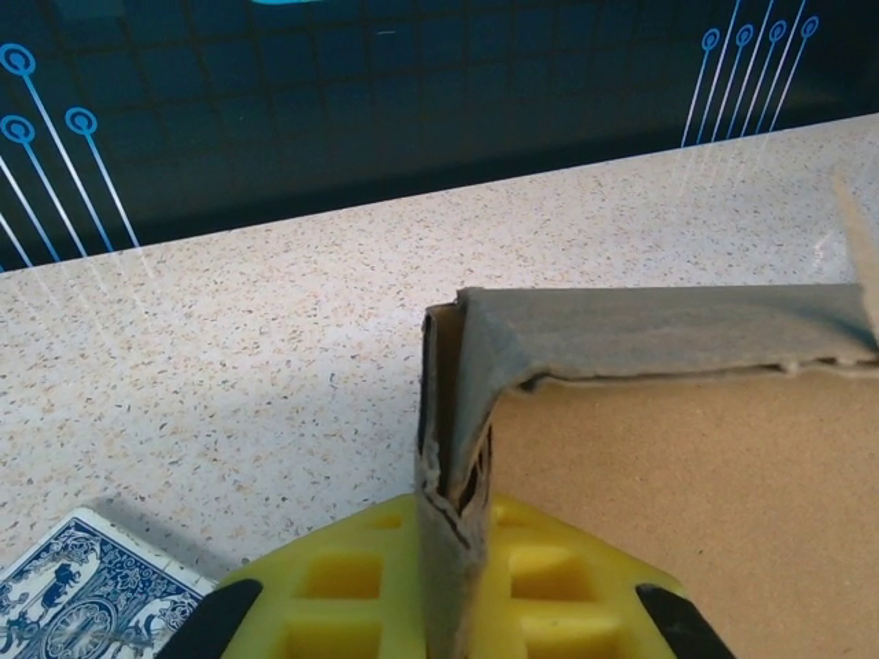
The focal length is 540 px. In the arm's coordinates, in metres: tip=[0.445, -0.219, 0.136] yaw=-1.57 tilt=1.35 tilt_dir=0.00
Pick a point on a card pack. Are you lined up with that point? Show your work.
Card pack: at (83, 602)
Where the gripper would land, going straight down: below the image
Offset right in the image: about -0.126 m
Offset up in the image: about 0.029 m
Image right, in the arm's axes = (cos(yaw), sin(yaw)) = (cos(-1.57), sin(-1.57)) = (0.001, -1.000)
Image up, in the arm's axes = (-sin(yaw), cos(yaw)) = (1.000, 0.001)
Move = offset right * image right + offset up * image up = -0.126 * (0.001, -1.000) + 0.029 * (1.000, 0.001) = (0.029, 0.126) m
Target = tip + move = (0.445, -0.219) + (0.029, 0.126) = (0.474, -0.093) m
Length of the move = sqrt(0.029^2 + 0.126^2) = 0.129 m
Lined up (within 0.02 m)? 0.129 >= 0.02, so no
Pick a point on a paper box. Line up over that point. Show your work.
Paper box: at (687, 467)
Where the gripper would land, going straight down: below the image
Offset right in the image: about 0.059 m
Offset up in the image: about 0.029 m
Image right, in the arm's axes = (cos(yaw), sin(yaw)) = (cos(-1.57), sin(-1.57)) = (0.001, -1.000)
Image up, in the arm's axes = (-sin(yaw), cos(yaw)) = (1.000, 0.001)
Move = offset right * image right + offset up * image up = 0.059 * (0.001, -1.000) + 0.029 * (1.000, 0.001) = (0.029, -0.059) m
Target = tip + move = (0.445, -0.219) + (0.029, -0.059) = (0.474, -0.278) m
Length of the move = sqrt(0.029^2 + (-0.059)^2) = 0.066 m
Lined up already (within 0.02 m)? 0.066 >= 0.02, so no
